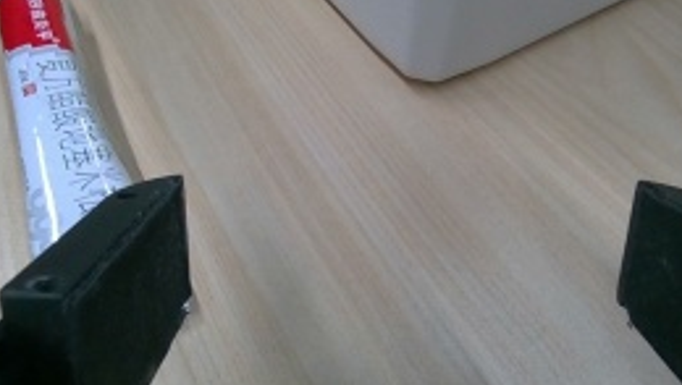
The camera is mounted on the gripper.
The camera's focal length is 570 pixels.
The spot at pixel [211, 271]: more than 0.2 m from the lens or not? Return a boolean.
Answer:
false
Measure how far the spot at pixel [405, 147] and the red-and-white tube at [56, 113] are from each other. I need it in m.
Answer:
0.097 m
Looking at this photo, what's the depth of the red-and-white tube at [56, 113] (m)?
Answer:
0.151 m
Checking: how far is the spot at pixel [368, 174] from my camera right now (m)?
Answer:
0.166 m
Check whether the distance from the camera to the spot at pixel [512, 56] is below 0.4 m. Return a boolean.
Answer:
true
Compute the depth of the spot at pixel [334, 158] in camera coordinates. I need it in m.
Answer:
0.168 m
Say the depth of the spot at pixel [111, 268]. I need it in m.
Answer:
0.071 m
